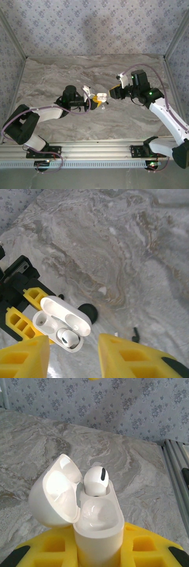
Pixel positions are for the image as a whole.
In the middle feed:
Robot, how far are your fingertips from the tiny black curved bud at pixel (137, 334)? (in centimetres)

24.0cm

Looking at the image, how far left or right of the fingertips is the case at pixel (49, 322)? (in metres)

0.027m to the left

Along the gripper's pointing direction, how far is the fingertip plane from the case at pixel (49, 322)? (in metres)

0.065m

